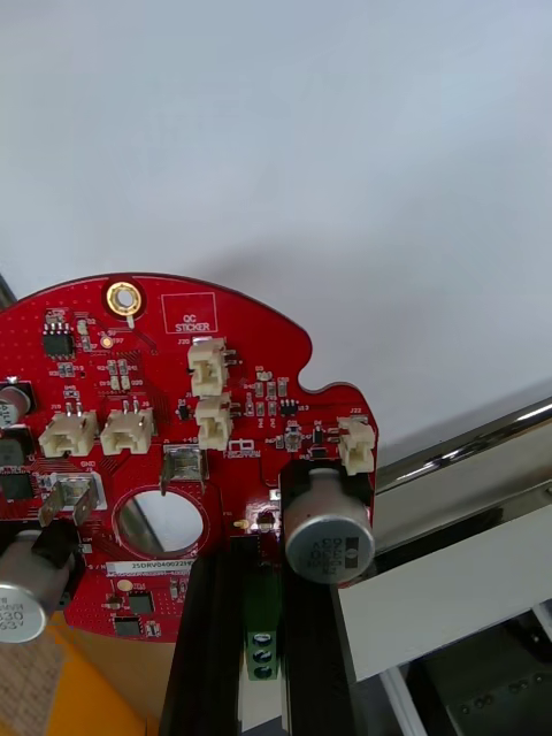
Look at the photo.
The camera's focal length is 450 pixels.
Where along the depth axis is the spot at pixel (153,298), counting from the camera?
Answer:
Maybe 8.5 cm.
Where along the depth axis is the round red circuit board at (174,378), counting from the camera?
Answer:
Maybe 9.1 cm.
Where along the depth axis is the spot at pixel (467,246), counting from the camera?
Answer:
Maybe 16.3 cm.
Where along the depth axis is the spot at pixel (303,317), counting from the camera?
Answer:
Maybe 16.3 cm.
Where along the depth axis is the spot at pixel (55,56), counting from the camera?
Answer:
Maybe 12.6 cm.
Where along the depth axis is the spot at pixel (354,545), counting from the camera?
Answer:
Maybe 8.3 cm.
